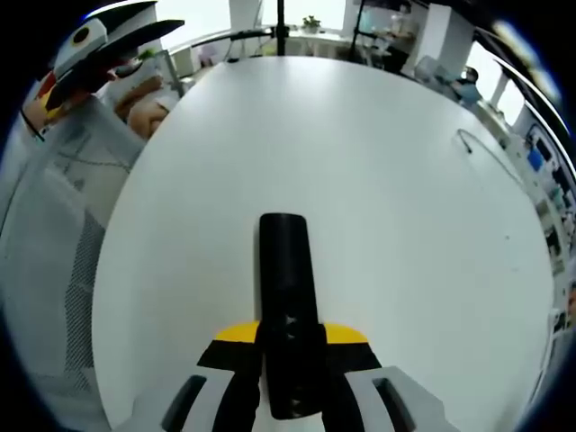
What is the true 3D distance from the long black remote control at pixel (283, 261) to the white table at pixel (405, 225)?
Best guess: 12.2 cm.

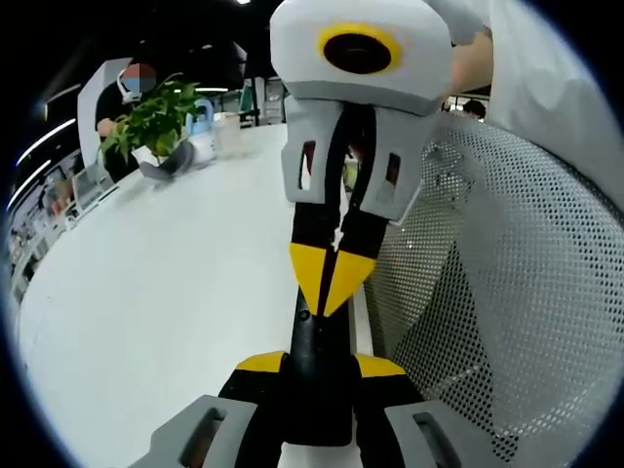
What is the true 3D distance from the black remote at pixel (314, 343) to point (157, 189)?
Best guess: 54.8 cm.

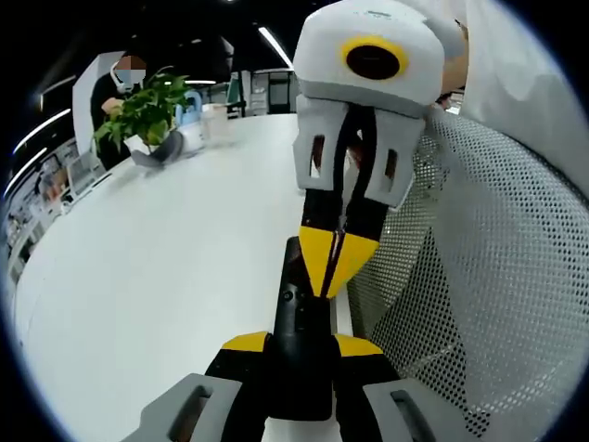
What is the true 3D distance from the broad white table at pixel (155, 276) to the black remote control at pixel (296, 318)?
Best guess: 15.6 cm.

